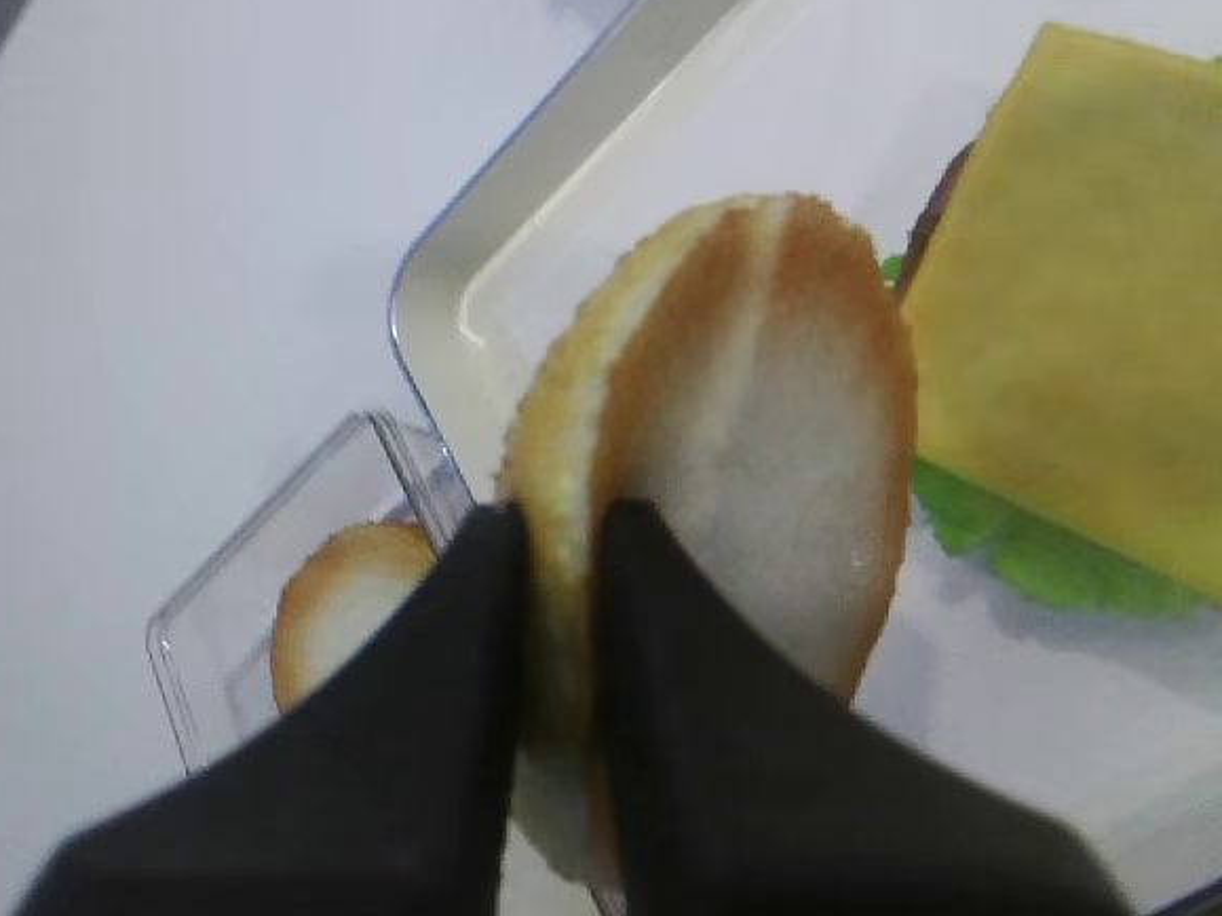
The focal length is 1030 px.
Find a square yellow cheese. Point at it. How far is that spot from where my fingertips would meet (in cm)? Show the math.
Where the fingertips would meet: pixel (557, 616), depth ≈ 12.1 cm
Square yellow cheese: pixel (1064, 298), depth ≈ 20.5 cm
Forward = object depth − fingertip depth = 20.5 − 12.1 = 8.4 cm
Right of the fingertips ≈ 10.0 cm
Down from the fingertips ≈ -4.4 cm
Distance = √(forward² + right² + down²) = √(8.4² + 10.0² + (-4.4)²) = 13.8 cm
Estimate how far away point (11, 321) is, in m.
0.547
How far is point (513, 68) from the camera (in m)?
0.365
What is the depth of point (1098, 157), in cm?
20.4
